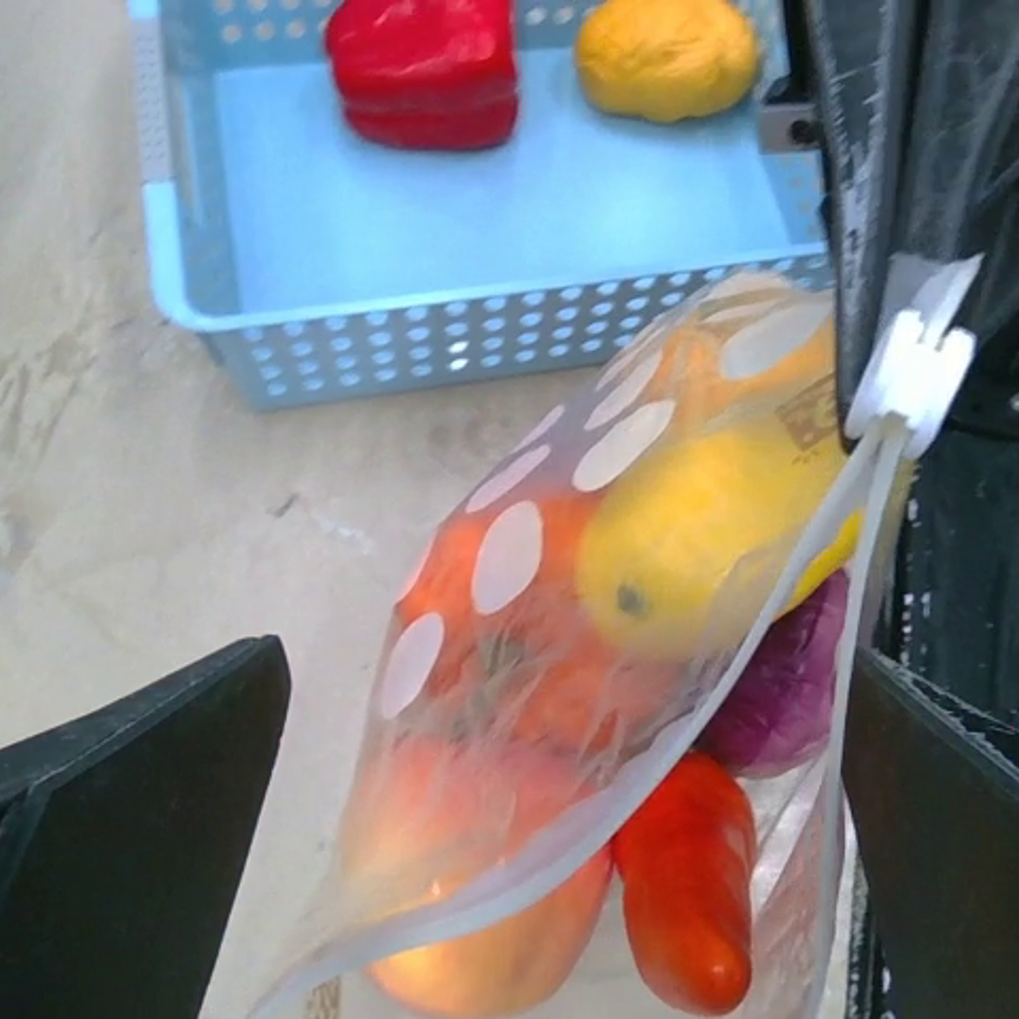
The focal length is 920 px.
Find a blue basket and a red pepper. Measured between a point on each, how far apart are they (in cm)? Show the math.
Blue basket: at (374, 270), depth ≈ 42.4 cm
Red pepper: at (419, 52), depth ≈ 40.3 cm
Gap in the image plane ≈ 9.5 cm
Depth gap = 42.4 - 40.3 = 2.1 cm
Distance = √(gap in the image plane² + depth gap²) = √(9.5² + 2.1²) = 9.7 cm
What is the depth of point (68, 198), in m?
0.419
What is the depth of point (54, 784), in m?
0.086
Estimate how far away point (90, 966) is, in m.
0.092
